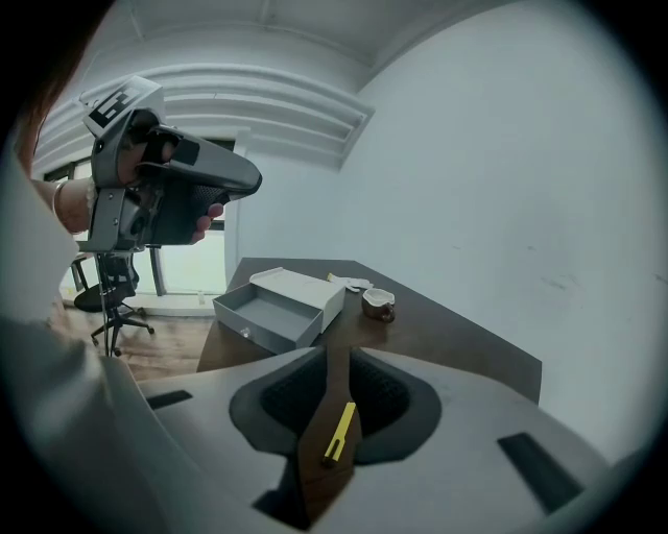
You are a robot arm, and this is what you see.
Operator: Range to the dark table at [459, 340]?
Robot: 37.0 cm
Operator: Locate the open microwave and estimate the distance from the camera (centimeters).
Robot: no open microwave in view
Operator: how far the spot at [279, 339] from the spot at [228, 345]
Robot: 12.4 cm
